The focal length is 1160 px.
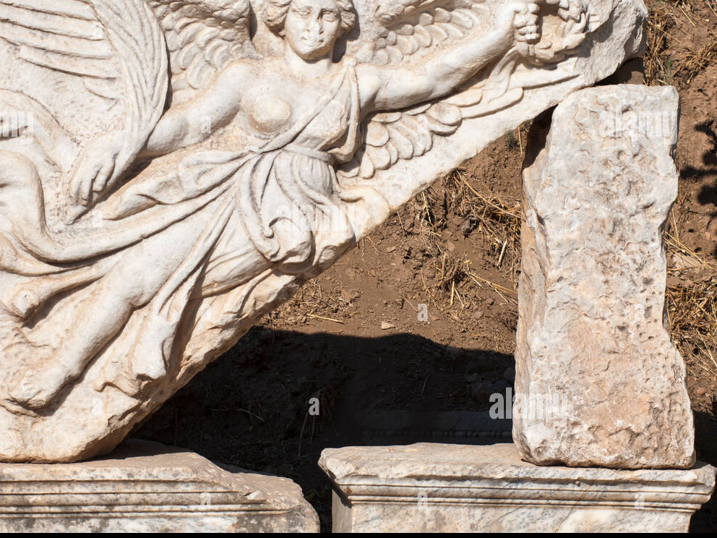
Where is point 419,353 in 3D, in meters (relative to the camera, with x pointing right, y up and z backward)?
(0.29, -0.40, -5.54)

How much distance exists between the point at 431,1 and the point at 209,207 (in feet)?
3.04

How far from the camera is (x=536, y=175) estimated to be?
3688 millimetres

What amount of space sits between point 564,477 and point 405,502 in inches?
19.5

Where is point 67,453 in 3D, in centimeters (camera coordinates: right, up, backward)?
(-88, -55, -347)

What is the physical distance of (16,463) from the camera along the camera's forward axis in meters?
3.47

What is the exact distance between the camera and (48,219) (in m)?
3.39

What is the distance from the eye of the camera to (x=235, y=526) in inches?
139

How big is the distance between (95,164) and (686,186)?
3751mm

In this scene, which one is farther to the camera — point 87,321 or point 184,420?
point 184,420

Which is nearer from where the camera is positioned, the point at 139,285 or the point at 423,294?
the point at 139,285

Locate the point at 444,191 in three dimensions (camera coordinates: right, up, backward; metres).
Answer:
(0.45, 0.40, -6.04)

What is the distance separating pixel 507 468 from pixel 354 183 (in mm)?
1001

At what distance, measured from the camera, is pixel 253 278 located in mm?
3544

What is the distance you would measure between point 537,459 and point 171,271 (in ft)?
4.16

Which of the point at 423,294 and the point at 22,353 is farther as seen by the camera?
the point at 423,294

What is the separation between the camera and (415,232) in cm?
595

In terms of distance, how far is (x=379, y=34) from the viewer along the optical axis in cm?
360

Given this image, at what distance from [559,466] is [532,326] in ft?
1.45

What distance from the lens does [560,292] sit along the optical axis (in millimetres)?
3607

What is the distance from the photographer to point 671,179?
3611 millimetres
